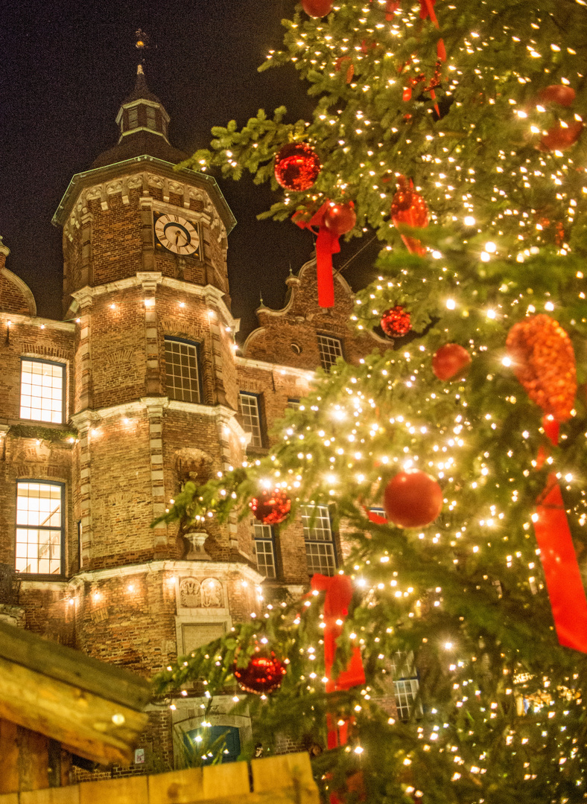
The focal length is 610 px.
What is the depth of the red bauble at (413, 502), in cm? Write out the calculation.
Opposite edges: (383, 498), (443, 498)
True span ≈ 28.1 cm
Span in pixels = 443 - 383 = 60 px
Distance = focal length · true span / span in pixels = 610 · 28.1 / 60 = 285.7 cm
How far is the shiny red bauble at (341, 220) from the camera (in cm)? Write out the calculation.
Opposite edges: (340, 203), (339, 235)
True span ≈ 26.4 cm
Span in pixels = √((340 - 339)² + (235 - 203)²) = 32 px
Distance = focal length · true span / span in pixels = 610 · 26.4 / 32 = 503.2 cm
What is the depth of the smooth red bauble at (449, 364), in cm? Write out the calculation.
Opposite edges: (433, 373), (465, 349)
True span ≈ 21.7 cm
Span in pixels = √((465 - 433)² + (373 - 349)²) = 40 px
Distance = focal length · true span / span in pixels = 610 · 21.7 / 40 = 330.9 cm
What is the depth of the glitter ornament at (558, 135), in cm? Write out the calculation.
Opposite edges: (540, 144), (581, 131)
True span ≈ 25.4 cm
Span in pixels = √((581 - 540)² + (144 - 131)²) = 43 px
Distance = focal length · true span / span in pixels = 610 · 25.4 / 43 = 360.3 cm
